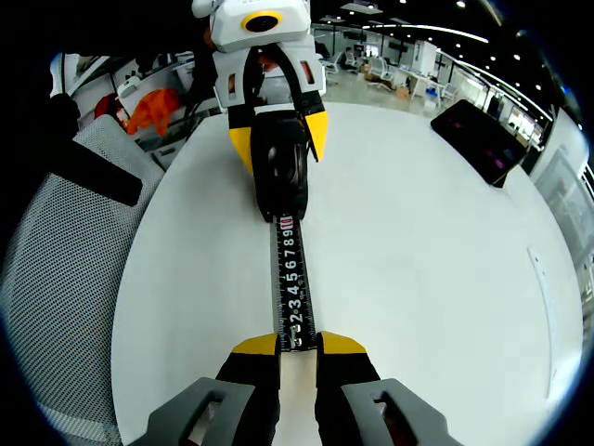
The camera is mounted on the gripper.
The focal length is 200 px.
From this photo, how wide is the tape measure @ (295, 327)?
Answer:
2.3 cm
Tell me the distance from the camera to the tape measure @ (295, 327).
Answer:
11.4 cm
